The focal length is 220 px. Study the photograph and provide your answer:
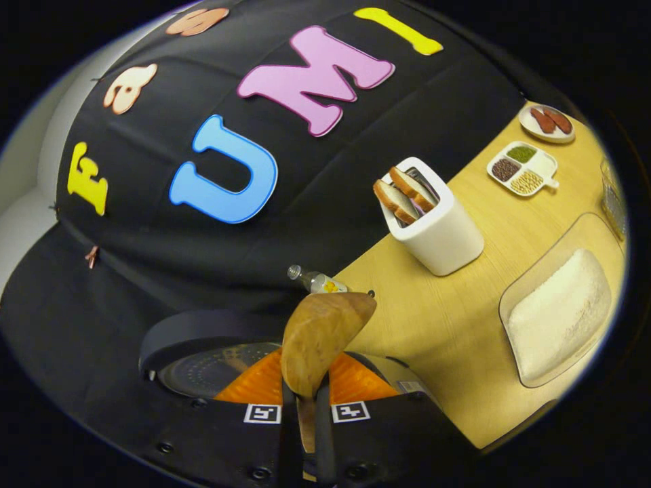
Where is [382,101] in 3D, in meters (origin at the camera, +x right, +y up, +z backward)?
(0.166, 0.430, -0.448)

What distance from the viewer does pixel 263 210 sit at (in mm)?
593

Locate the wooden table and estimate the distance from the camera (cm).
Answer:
[458,324], 31.7 cm

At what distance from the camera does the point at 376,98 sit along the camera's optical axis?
44.3cm

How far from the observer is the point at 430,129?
49.8 centimetres

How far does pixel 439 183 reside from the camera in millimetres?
321

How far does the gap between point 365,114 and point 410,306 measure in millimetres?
541

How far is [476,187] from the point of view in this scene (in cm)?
42.9

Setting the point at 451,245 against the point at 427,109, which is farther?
the point at 427,109

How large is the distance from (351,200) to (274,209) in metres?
0.220

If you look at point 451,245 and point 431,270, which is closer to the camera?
point 451,245

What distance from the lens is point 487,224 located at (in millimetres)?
364

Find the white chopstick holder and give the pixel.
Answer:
[436,224]

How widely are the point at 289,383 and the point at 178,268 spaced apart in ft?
2.902

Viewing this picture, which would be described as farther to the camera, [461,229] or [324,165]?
[324,165]

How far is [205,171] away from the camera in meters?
0.519

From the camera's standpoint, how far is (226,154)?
49.5 centimetres

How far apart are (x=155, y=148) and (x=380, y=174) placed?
0.682 m

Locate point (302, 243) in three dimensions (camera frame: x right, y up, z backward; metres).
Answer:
(-0.069, 0.001, -0.667)
